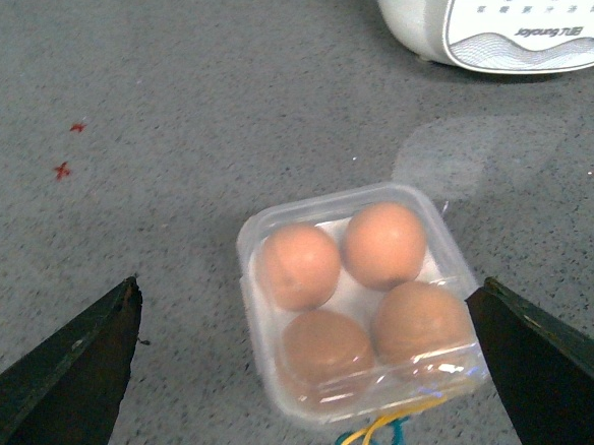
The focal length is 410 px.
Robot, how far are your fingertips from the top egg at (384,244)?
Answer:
10.3 cm
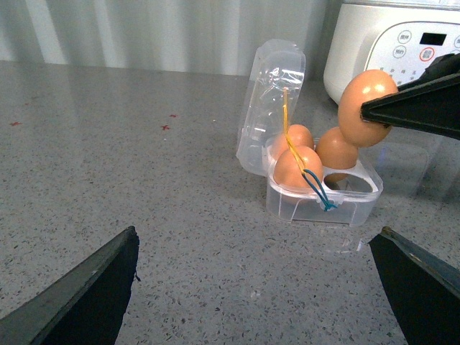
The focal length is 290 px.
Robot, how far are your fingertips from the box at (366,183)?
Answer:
21.5 cm
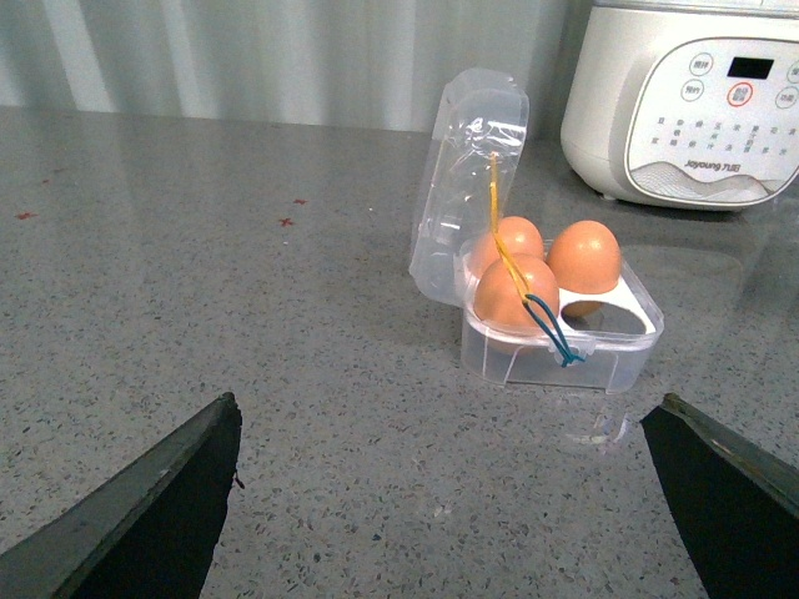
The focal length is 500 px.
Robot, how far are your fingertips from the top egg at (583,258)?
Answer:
21.2 cm
